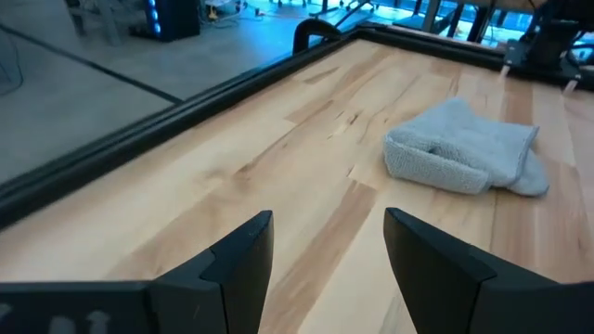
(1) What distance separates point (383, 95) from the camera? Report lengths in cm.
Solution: 45.9 centimetres.
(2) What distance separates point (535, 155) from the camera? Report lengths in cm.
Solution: 33.5 centimetres.
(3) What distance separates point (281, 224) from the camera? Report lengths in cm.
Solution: 25.0 centimetres.
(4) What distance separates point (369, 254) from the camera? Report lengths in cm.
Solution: 23.3 centimetres.
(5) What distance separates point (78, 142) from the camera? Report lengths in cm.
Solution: 147.1 centimetres.
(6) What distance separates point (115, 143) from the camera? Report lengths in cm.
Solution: 29.8 centimetres.
